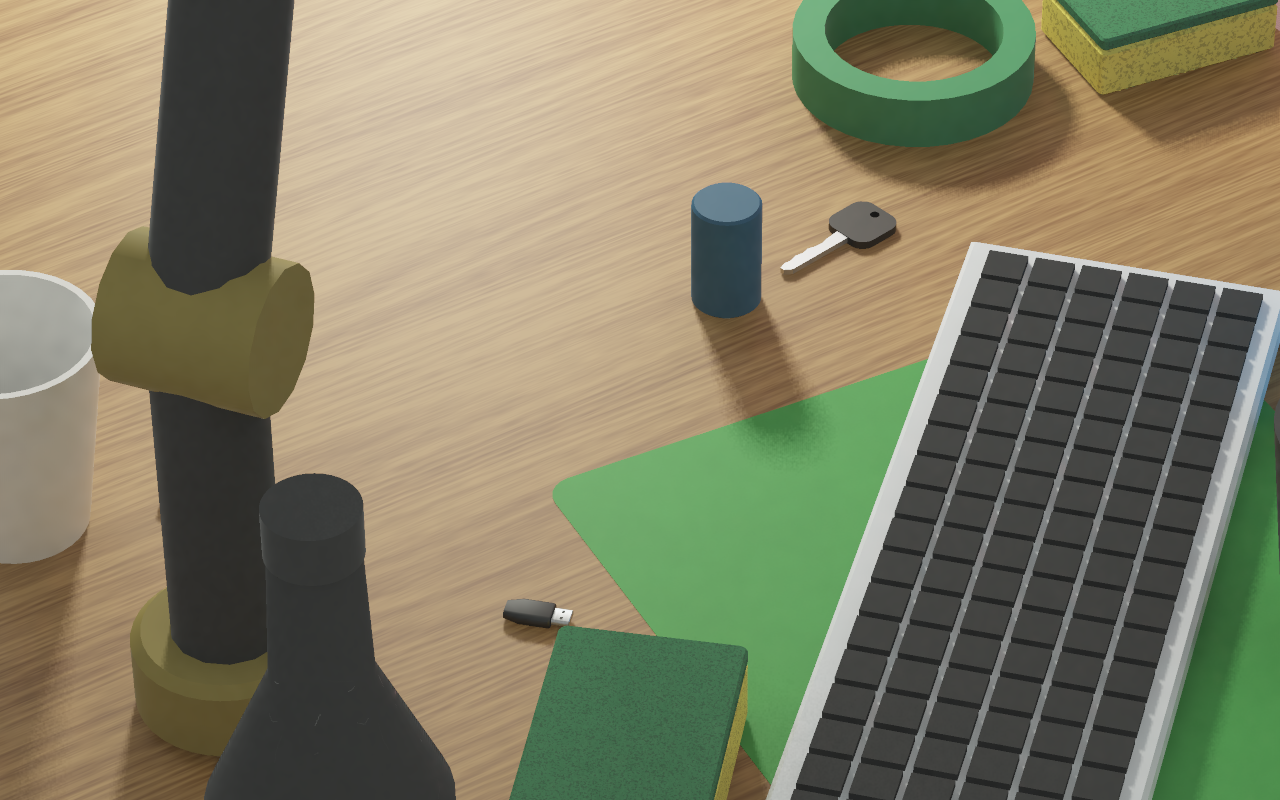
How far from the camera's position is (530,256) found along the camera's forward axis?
1.971 meters

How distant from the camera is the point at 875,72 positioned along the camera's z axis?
2070 millimetres

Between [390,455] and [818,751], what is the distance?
245 mm

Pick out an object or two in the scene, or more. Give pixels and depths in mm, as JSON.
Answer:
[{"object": "key", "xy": [850, 230], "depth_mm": 1977}]

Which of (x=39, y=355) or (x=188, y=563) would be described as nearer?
(x=188, y=563)

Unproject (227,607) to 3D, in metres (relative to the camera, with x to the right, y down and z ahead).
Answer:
(-0.146, 0.073, 1.712)

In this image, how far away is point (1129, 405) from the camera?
186.9cm

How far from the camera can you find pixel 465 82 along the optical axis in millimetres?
2066

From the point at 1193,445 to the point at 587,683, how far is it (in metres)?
0.275

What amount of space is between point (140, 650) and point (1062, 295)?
414 mm

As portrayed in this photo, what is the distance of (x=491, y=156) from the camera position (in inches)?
79.70

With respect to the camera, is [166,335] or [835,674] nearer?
[166,335]

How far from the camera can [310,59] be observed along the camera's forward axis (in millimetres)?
2080

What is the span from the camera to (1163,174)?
2012 millimetres

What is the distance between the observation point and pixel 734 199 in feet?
6.297

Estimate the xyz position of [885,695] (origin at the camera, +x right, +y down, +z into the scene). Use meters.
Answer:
(0.088, 0.106, 1.741)

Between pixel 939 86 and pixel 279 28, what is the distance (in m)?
0.480
